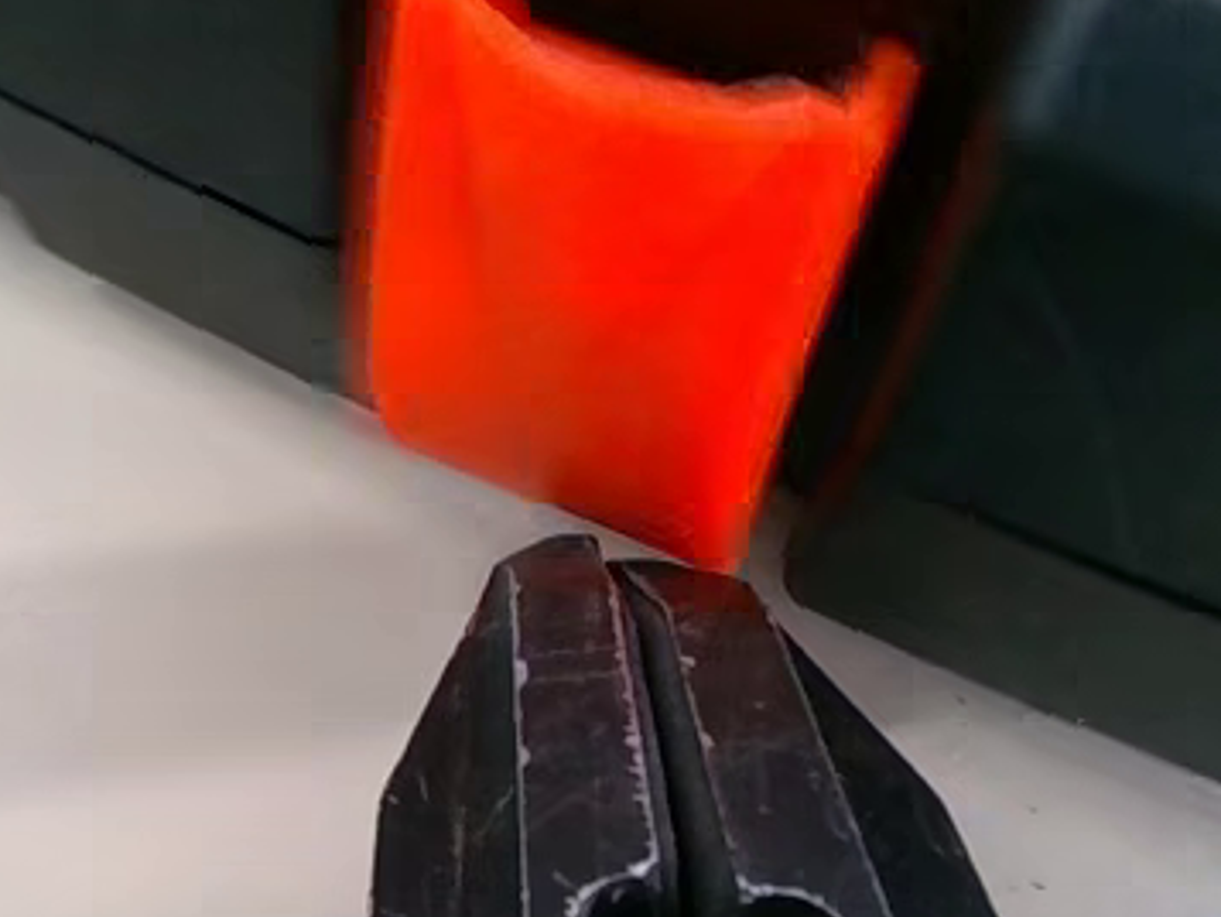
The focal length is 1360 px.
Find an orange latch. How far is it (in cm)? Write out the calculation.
Position in the image: (607, 251)
Edges: (362, 159), (826, 313)
Span in the image = √((826 - 362)² + (313 - 159)²) = 489 px
Actual span ≈ 2.9 cm
Depth = focal length × actual span / span in the image = 1360 × 2.9 / 489 = 8.1 cm
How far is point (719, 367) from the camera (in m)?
0.076
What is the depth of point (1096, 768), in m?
0.103
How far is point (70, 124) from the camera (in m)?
0.099
